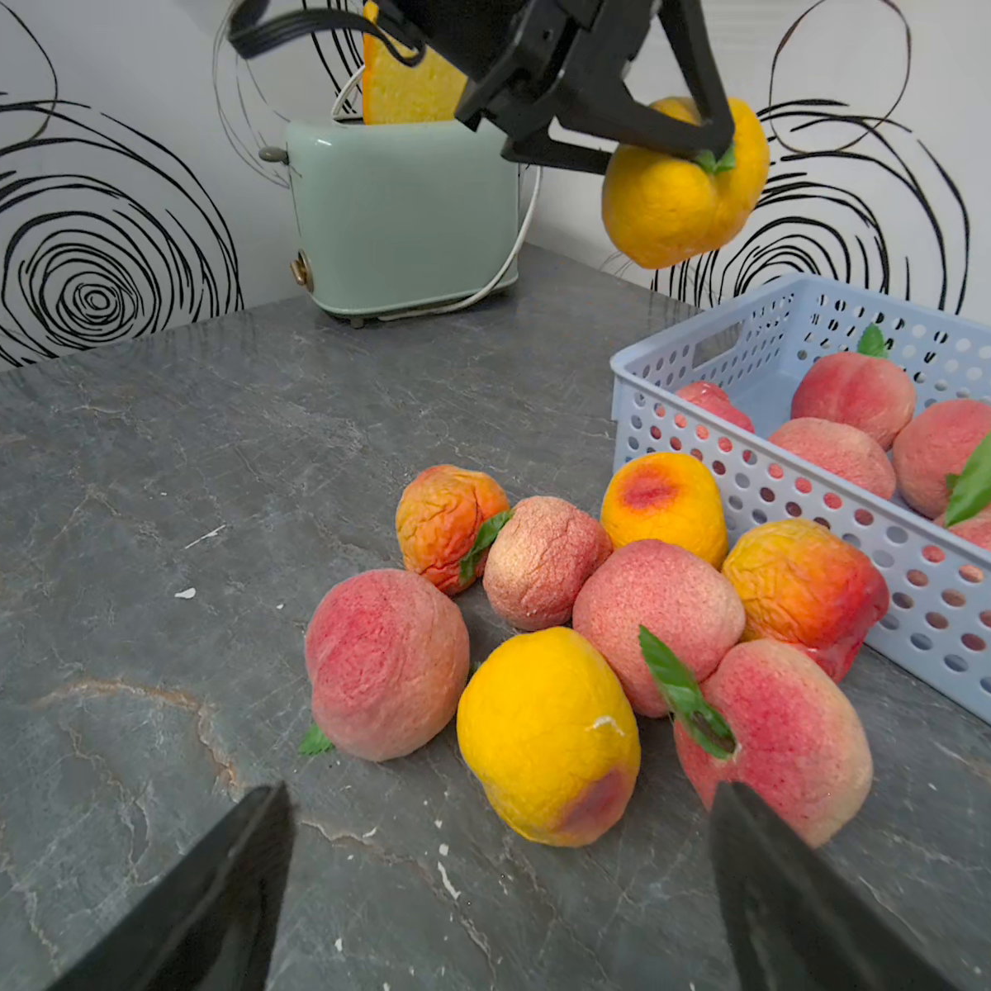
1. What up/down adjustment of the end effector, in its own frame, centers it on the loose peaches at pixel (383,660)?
It's 5.5 centimetres down in the gripper's frame.
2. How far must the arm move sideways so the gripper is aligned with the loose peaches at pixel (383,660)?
4.4 centimetres to the left, approximately.
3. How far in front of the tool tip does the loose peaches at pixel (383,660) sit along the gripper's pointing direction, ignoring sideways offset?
Estimated 9.5 centimetres.
